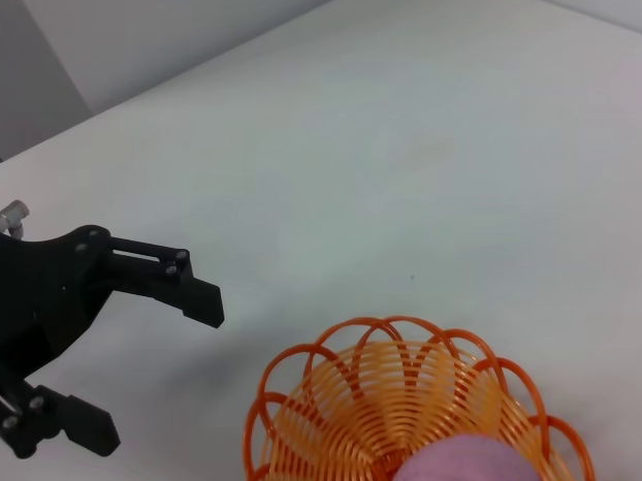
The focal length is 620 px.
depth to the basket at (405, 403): 10.9 in
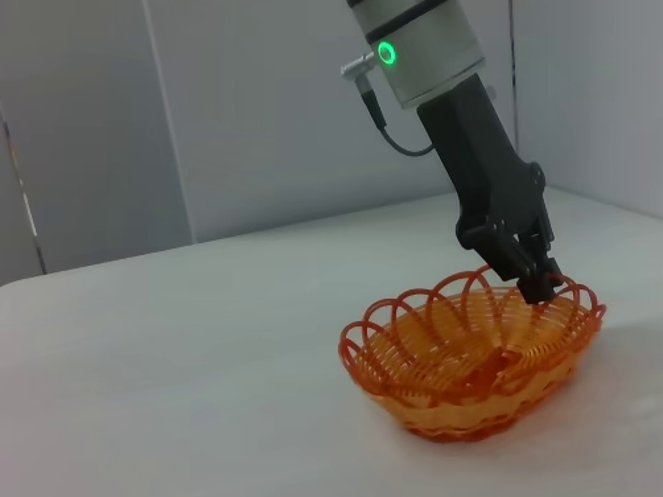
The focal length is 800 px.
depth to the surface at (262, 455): 16.5 in
